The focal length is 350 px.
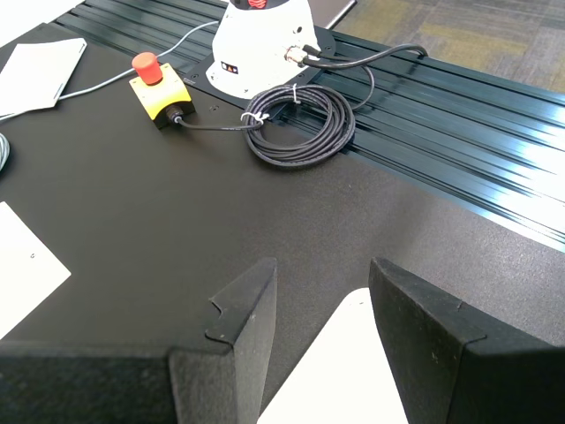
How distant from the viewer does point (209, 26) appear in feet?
2.428

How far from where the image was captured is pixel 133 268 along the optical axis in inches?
17.10

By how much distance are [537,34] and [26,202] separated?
2.293 metres

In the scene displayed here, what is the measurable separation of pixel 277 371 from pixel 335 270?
12.3 centimetres

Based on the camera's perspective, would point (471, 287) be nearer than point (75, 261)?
Yes

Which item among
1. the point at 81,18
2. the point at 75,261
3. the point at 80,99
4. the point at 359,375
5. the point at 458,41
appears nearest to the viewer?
the point at 359,375

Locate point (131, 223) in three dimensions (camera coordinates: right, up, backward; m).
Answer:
(-0.222, -0.014, -0.475)

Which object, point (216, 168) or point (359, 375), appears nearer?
point (359, 375)

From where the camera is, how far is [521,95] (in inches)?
19.73

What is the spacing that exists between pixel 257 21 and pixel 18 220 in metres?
0.474

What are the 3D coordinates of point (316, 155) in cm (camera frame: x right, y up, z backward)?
(3.4, 7.8, -47.1)

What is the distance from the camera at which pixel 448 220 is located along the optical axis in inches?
15.98

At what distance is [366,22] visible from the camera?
2055 millimetres

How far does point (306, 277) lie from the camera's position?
39.4 centimetres

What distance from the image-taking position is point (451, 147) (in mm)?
467

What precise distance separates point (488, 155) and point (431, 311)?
458 millimetres

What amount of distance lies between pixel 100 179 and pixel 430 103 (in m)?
0.518

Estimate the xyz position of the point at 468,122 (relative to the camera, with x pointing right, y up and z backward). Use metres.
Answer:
(0.252, 0.129, -0.487)

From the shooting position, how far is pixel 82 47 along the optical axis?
29.67 inches

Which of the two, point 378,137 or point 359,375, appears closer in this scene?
point 359,375

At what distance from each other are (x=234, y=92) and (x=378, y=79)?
0.242 m

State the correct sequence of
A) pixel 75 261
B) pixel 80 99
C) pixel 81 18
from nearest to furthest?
pixel 75 261, pixel 80 99, pixel 81 18

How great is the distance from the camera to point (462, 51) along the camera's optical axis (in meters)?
1.789
